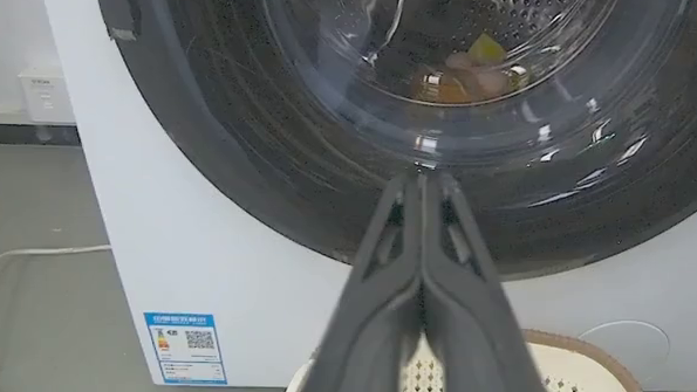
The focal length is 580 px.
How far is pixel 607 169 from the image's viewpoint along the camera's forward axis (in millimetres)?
425

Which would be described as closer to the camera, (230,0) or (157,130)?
(230,0)

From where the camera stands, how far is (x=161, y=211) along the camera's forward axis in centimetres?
53.3

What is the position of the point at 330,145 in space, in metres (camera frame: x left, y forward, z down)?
(0.014, 0.467, -0.040)

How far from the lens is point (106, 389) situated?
722 millimetres

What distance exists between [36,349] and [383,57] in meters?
0.60

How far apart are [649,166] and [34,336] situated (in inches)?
29.98

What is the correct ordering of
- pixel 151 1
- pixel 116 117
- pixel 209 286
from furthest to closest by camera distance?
1. pixel 209 286
2. pixel 116 117
3. pixel 151 1

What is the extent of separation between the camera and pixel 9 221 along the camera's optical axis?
39.52 inches

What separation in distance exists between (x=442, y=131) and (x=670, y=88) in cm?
18.7

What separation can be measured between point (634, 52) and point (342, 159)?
250mm

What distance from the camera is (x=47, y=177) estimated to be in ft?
3.65

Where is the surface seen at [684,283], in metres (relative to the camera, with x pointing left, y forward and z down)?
(-0.328, 0.526, 0.089)

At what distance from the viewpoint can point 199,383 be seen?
67.1 centimetres

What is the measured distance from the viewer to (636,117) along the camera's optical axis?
0.41 meters

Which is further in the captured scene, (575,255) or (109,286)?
(109,286)

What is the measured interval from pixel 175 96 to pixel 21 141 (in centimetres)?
93.9

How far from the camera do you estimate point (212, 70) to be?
425 mm

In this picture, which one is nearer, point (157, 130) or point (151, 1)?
point (151, 1)

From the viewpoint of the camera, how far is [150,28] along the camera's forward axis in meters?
0.40

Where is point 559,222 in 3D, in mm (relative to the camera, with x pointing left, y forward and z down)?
(-169, 445, 23)

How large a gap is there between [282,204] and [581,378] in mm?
333

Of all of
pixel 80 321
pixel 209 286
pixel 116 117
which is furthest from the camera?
pixel 80 321
